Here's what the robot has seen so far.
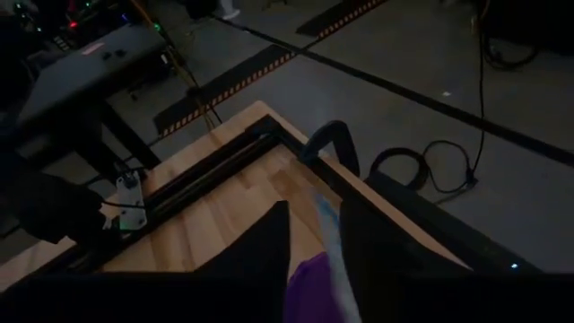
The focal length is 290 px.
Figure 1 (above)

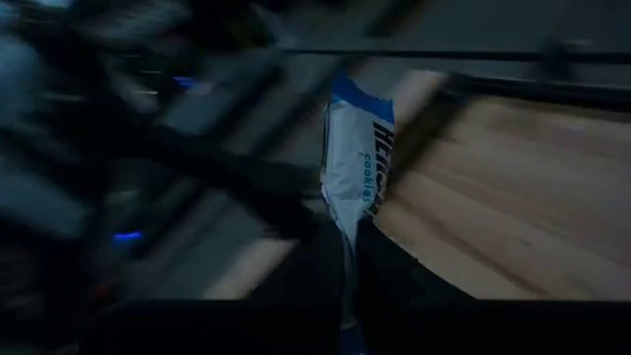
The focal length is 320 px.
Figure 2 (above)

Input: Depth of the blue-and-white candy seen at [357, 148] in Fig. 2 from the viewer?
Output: approx. 10.7 cm
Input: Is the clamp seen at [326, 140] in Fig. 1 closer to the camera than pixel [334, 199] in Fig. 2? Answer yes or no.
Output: no
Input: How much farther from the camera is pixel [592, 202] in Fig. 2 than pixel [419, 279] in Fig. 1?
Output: 28.5 cm
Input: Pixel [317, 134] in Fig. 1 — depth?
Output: approx. 47.6 cm
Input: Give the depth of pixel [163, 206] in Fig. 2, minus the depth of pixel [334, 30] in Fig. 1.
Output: -192.6 cm
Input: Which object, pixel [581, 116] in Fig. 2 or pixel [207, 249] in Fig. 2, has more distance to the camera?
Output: pixel [207, 249] in Fig. 2
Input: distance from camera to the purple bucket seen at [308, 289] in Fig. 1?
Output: approx. 24.9 cm
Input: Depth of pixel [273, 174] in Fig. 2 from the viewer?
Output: approx. 44.8 cm
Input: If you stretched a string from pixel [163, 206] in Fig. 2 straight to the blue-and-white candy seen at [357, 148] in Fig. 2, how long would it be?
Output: approx. 92.7 cm
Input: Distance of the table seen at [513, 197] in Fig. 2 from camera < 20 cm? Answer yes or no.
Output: no
